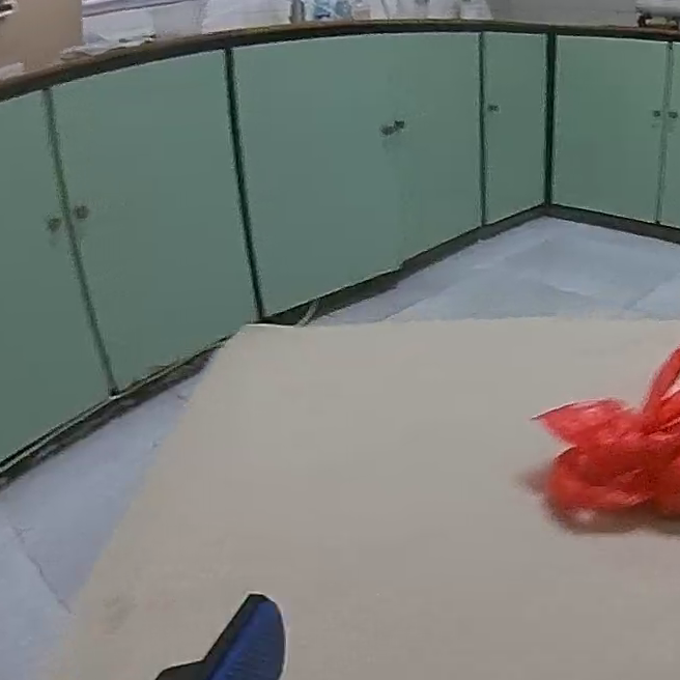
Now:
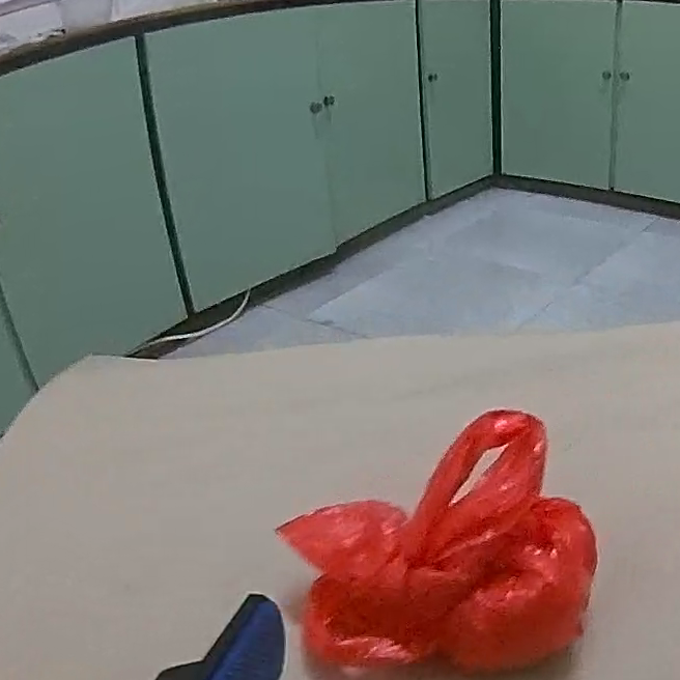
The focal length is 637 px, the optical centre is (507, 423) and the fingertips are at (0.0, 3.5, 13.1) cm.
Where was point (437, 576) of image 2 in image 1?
[664, 438]
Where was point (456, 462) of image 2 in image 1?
[669, 370]
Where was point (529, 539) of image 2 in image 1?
out of view
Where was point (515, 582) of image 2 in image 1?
out of view
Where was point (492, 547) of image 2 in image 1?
out of view
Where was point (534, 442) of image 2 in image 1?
out of view
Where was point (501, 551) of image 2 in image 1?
out of view
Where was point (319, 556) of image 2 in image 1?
[571, 432]
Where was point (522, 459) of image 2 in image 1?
out of view
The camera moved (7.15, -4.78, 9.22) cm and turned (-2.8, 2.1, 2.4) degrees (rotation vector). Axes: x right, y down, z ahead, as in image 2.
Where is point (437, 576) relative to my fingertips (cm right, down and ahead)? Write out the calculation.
In image 1: (664, 438)
Lens distortion: small
With the camera's turn undone = (664, 438) rotated by (2.8, -2.1, -2.4) degrees = (639, 401)
Disparity in x = 639 - 437 = 202 px
Pixels from centre = 639 - 507 = 132 px
Depth = (focal length * move right - pixels from centre * move ahead) / disparity = (637 * 7.15 - 132 * 9.22) / 202 = (4554.55 - 1217.04) / 202 = 3337.51 / 202 = 16.5 cm
Right of the camera ≈ -1.9 cm
Down from the camera ≈ 4.1 cm
From the fingertips = (right, down, depth) - fingertips = (-1.9, 4.1, 16.5) - (0.0, 3.5, 13.1) = (-1.9, 0.6, 3.4) cm
Would the fingertips close on that exact spot? no
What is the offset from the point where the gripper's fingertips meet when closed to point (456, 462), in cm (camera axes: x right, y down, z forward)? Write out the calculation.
In image 1: (669, 370)
Lens distortion: small
With the camera's turn undone = (669, 370) rotated by (2.8, -2.1, -2.4) degrees = (642, 333)
Disparity in x = 642 - 456 = 186 px
Pixels from centre = 642 - 507 = 135 px
Depth = (focal length * move right - pixels from centre * move ahead) / disparity = (637 * 7.15 - 135 * 9.22) / 186 = (4554.55 - 1244.7) / 186 = 3309.85 / 186 = 17.8 cm
Right of the camera = (x - centre x) * depth / focal length = (456 - 507) * 17.8 / 637 = -1.4 cm
Down from the camera = (y - centre y) * depth / focal length = (462 - 423) * 17.8 / 637 = 1.1 cm
From the fingertips = (right, down, depth) - fingertips = (-1.4, 1.1, 17.8) - (0.0, 3.5, 13.1) = (-1.4, -2.4, 4.7) cm
Would the fingertips close on that exact spot? no
